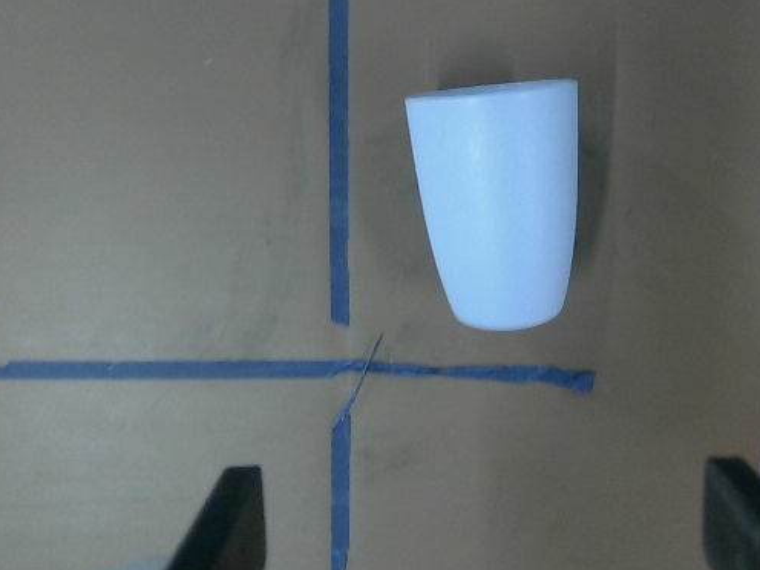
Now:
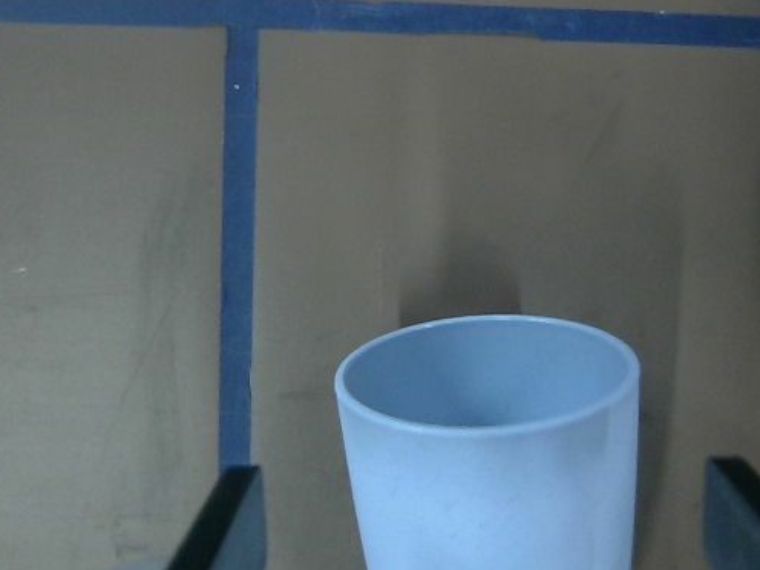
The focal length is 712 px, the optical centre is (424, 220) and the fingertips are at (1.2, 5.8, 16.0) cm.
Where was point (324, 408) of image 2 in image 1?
[394, 147]
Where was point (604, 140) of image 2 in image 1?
out of view
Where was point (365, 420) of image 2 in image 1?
[426, 109]
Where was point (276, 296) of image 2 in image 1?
[362, 77]
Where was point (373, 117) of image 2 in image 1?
out of view
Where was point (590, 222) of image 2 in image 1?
[556, 26]
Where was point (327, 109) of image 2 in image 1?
out of view
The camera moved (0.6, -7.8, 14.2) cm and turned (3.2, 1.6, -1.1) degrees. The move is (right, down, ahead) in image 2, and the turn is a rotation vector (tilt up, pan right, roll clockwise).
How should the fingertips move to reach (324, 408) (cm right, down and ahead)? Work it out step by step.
In image 1: (394, 147)
Lens distortion: small
Corrected for the turn = (394, 147) rotated by (-3.2, -1.6, 1.1) degrees = (375, 186)
Parallax in y = 186 - 408 = -222 px
Pixels from centre = 186 - 220 = -34 px
Depth = (focal length * move down - pixels from centre * move ahead) / parallax = (712 * (-7.8) - (-34) * 14.2) / (-222) = (-5553.6 - (-482.8)) / (-222) = -5070.8 / (-222) = 22.8 cm
Right of the camera = (x - centre x) * depth / focal length = (324 - 424) * 22.8 / 712 = -3.2 cm
Down from the camera = (y - centre y) * depth / focal length = (408 - 220) * 22.8 / 712 = 6.0 cm
From the fingertips = (right, down, depth) - fingertips = (-3.2, 6.0, 22.8) - (1.2, 5.8, 16.0) = (-4.4, 0.2, 6.8) cm
Between the fingers? no
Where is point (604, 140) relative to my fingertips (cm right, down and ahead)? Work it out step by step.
In image 1: out of view, so can't triangulate
Depth: about 22.4 cm
Right of the camera = (x - centre x) * depth / focal length = (604 - 424) * 22.4 / 712 = 5.7 cm
Down from the camera = (y - centre y) * depth / focal length = (140 - 220) * 22.4 / 712 = -2.5 cm
From the fingertips = (right, down, depth) - fingertips = (5.7, -2.5, 22.4) - (1.2, 5.8, 16.0) = (4.5, -8.3, 6.4) cm
Between the fingers? no
